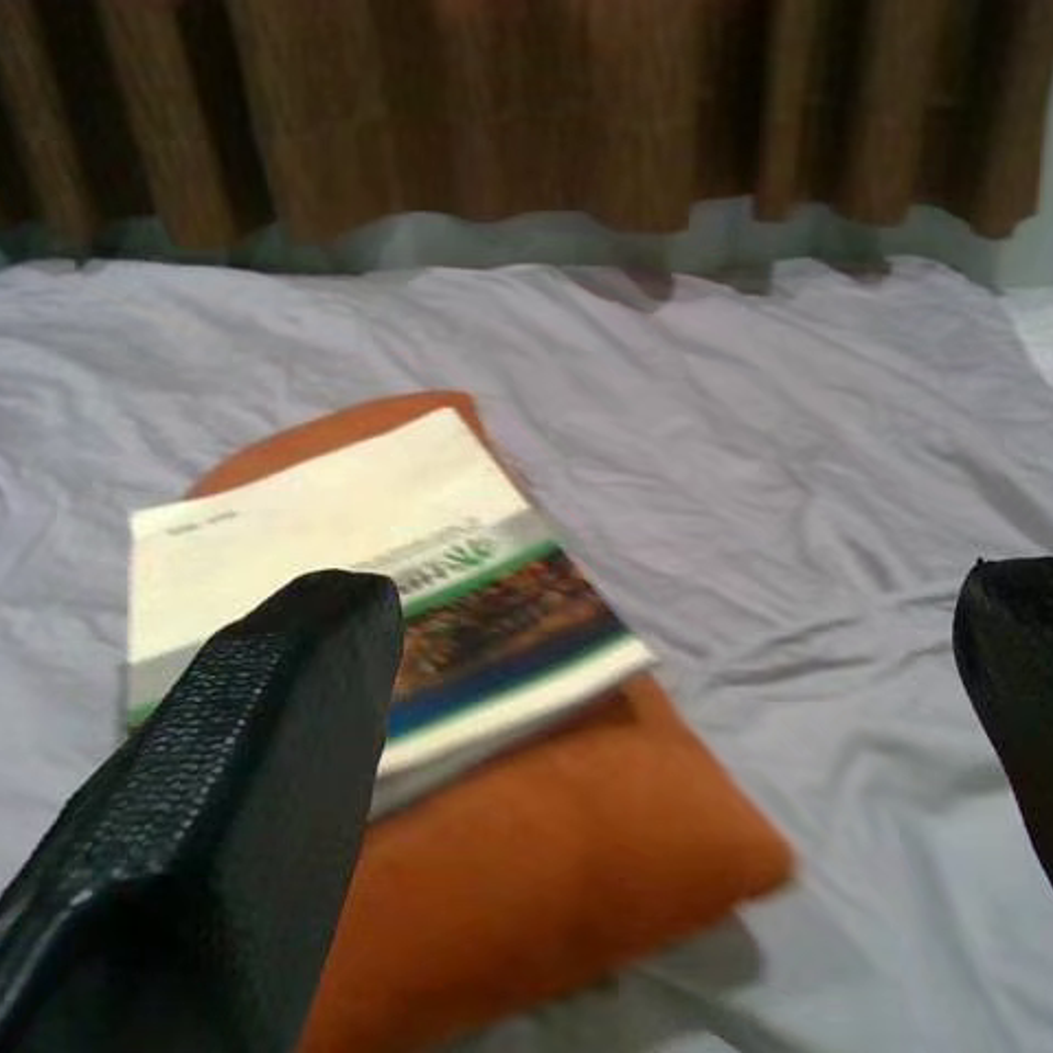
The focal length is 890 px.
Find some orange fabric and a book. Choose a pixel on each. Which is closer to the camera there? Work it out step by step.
Orange fabric: at (586, 850), depth ≈ 31.3 cm
Book: at (514, 641), depth ≈ 36.9 cm
Compare the depths: 31.3 < 36.9
Closer to the camera: orange fabric
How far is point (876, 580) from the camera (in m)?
0.60
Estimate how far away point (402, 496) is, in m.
0.48
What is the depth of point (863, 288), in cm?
105.4
